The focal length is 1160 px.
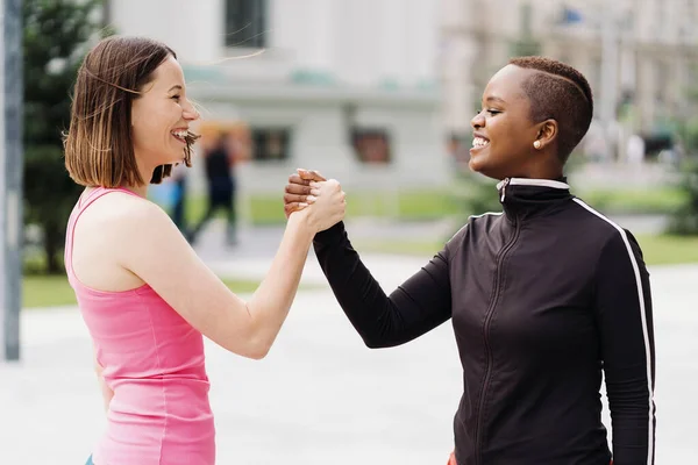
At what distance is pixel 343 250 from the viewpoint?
8.16ft

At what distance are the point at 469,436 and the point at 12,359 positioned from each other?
6.76 meters

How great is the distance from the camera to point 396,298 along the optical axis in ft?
8.51

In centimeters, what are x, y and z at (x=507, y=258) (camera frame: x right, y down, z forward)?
(32, 5, 230)

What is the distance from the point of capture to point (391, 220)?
24.5 meters

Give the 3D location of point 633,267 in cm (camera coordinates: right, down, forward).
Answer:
(54, 7, 219)

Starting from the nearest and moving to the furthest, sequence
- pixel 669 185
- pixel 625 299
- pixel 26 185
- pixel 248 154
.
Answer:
pixel 625 299
pixel 26 185
pixel 669 185
pixel 248 154

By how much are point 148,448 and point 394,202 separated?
2532cm

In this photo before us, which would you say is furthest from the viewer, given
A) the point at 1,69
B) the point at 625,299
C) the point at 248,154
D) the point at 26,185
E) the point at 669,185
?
the point at 248,154

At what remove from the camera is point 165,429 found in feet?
7.30

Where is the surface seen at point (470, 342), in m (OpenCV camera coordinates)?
(0.25, 0.22, 2.35)

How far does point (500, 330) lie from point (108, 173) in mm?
830

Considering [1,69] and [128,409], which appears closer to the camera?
[128,409]

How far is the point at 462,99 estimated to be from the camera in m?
62.9

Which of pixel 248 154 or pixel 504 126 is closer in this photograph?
pixel 504 126

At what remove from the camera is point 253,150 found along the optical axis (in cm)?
3484

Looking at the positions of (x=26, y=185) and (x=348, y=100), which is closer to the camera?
(x=26, y=185)

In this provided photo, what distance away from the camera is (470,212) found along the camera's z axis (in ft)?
59.9

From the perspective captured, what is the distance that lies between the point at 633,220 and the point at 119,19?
15209mm

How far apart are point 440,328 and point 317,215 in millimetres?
7847

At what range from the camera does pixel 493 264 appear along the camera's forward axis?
2336 millimetres

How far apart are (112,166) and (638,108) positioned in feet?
247

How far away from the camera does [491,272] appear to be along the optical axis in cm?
234
